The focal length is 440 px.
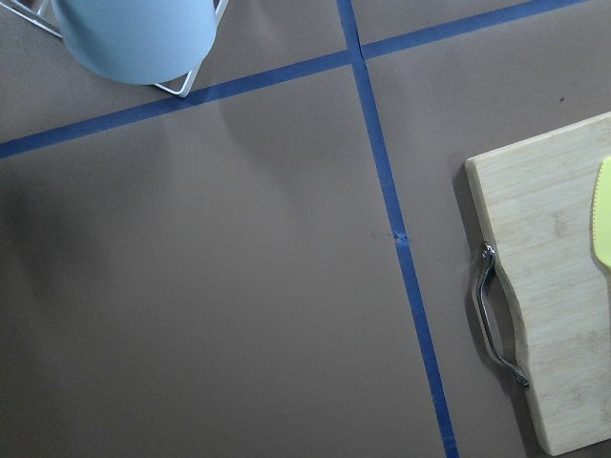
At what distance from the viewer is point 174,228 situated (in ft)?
1.012

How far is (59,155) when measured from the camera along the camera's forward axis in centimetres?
30.0

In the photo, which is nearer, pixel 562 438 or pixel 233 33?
pixel 233 33

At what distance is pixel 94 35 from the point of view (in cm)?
18.4

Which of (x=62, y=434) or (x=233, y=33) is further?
(x=62, y=434)

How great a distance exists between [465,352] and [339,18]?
254 millimetres

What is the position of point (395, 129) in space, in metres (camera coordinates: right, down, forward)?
(0.062, -0.071, 0.309)

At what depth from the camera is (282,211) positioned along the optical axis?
1.021ft

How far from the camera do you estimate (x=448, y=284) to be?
12.68 inches

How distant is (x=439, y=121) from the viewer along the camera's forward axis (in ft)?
1.016

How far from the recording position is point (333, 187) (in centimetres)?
31.1

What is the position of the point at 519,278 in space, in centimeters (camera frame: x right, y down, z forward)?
(14.9, 3.2, 30.9)

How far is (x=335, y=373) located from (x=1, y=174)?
0.270 metres

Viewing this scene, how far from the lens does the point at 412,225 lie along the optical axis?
317mm

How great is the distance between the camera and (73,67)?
29.5 centimetres

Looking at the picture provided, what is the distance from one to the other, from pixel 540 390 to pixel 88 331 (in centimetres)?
32.6

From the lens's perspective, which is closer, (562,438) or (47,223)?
(47,223)

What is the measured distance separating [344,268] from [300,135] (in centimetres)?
9.8

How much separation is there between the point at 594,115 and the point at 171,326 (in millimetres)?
335

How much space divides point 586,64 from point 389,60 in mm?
140

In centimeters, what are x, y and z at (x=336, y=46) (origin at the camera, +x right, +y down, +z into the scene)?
(2.1, -12.6, 30.1)
